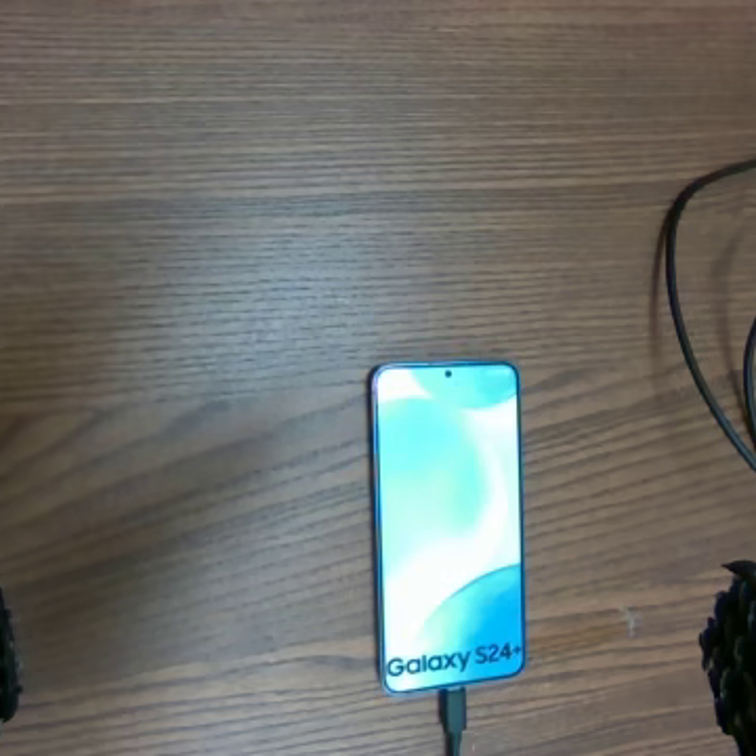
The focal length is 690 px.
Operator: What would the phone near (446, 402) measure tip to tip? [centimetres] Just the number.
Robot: 15.6
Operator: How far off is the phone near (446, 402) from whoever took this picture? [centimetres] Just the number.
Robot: 32.8
